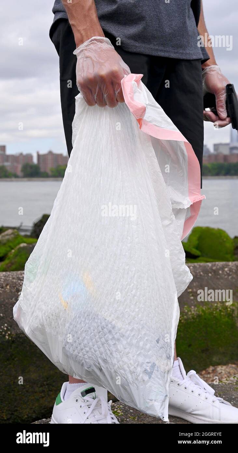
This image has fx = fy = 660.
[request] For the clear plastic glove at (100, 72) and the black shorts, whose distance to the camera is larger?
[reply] black shorts
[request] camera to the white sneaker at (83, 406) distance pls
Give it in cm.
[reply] 159
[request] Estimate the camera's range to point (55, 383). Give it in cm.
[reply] 200
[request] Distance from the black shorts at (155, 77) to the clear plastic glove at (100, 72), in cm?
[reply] 28
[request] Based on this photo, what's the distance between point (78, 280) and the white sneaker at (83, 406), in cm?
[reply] 34
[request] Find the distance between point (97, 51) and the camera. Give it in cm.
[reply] 146
